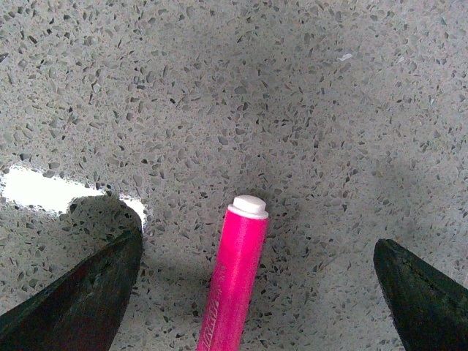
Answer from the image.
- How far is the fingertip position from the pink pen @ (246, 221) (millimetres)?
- Around 10 millimetres, I'd say.
